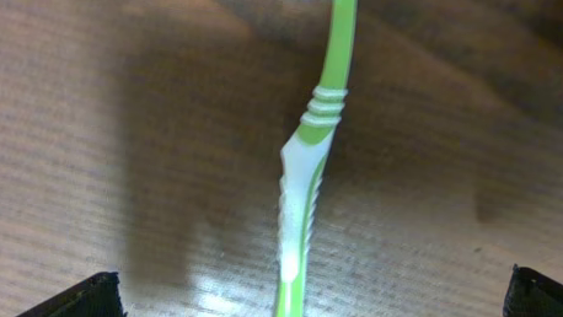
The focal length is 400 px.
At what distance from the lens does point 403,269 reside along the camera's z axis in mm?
114

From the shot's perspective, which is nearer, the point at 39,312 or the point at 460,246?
the point at 39,312

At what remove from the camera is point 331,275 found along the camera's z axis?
0.379 ft

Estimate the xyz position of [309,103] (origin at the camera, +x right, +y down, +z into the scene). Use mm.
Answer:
(7, -14, 100)

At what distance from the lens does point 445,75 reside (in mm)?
103

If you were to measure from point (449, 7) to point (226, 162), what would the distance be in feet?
0.235

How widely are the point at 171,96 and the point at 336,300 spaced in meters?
0.074

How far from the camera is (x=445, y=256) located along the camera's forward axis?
0.112m

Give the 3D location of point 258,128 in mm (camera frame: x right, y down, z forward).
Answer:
(-6, -8, 109)

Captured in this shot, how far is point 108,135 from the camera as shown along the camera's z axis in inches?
4.38

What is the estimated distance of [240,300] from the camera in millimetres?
118

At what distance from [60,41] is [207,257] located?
7.0cm

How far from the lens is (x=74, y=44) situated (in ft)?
0.352

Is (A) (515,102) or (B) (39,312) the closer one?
(B) (39,312)

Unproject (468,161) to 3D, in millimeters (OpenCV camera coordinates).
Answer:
(52, 1, 107)

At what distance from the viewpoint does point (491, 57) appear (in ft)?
0.332

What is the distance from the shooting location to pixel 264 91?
10.7cm

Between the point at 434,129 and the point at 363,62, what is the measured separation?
27 mm
